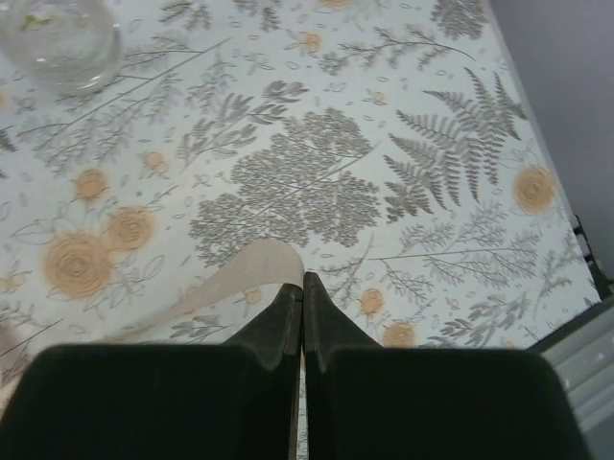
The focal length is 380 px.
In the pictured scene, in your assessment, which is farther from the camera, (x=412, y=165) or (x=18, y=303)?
(x=412, y=165)

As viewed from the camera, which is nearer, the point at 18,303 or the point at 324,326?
the point at 324,326

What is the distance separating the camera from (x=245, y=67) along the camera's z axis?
0.896ft

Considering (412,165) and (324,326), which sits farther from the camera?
(412,165)

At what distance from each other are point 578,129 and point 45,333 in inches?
17.71

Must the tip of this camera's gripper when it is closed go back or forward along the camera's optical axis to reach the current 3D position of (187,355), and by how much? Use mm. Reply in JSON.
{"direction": "back", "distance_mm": 115}

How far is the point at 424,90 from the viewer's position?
0.302m

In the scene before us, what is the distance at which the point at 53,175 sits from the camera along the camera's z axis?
0.249 m

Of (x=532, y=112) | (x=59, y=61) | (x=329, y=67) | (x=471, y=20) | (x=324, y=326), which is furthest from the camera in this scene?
(x=532, y=112)

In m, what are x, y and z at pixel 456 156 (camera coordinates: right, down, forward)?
(0.123, -0.064, 0.310)

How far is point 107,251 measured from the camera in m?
0.258

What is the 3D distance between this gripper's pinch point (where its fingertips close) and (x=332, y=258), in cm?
14.3

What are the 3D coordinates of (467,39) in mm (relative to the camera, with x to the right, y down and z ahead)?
(133, -161, 309)

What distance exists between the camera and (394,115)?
29.8cm

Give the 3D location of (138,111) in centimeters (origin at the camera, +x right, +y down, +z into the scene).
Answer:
(-11.7, -8.5, 25.9)

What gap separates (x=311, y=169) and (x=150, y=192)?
11.7 cm

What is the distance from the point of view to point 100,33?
24.6cm

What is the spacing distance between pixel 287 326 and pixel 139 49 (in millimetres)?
251

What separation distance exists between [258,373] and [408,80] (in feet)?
1.002

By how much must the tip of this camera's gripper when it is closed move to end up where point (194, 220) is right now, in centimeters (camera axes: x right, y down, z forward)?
(-7.9, -2.9, 12.0)

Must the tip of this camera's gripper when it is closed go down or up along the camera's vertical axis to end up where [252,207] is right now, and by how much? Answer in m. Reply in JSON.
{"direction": "up", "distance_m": 0.039}

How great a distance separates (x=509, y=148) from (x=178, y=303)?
29.7 cm

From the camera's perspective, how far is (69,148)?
0.251 m

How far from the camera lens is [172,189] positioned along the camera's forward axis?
265 millimetres

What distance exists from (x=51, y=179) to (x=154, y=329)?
123 mm

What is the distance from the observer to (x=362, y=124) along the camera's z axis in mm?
292

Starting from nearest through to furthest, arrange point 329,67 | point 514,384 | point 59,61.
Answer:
point 514,384 < point 59,61 < point 329,67
